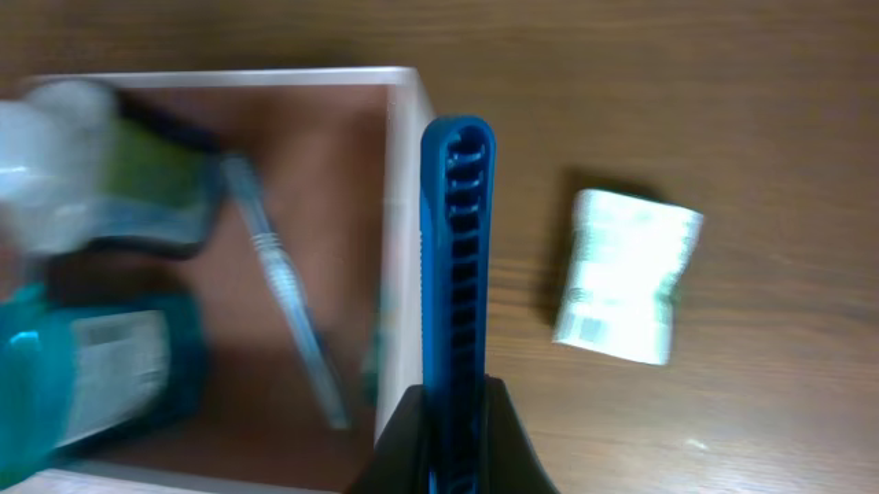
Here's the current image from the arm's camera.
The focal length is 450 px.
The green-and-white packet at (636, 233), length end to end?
3.2 inches

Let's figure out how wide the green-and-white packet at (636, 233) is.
2.1 inches

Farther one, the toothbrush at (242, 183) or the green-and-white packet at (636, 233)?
the toothbrush

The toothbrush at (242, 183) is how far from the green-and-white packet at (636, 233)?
9.6 inches

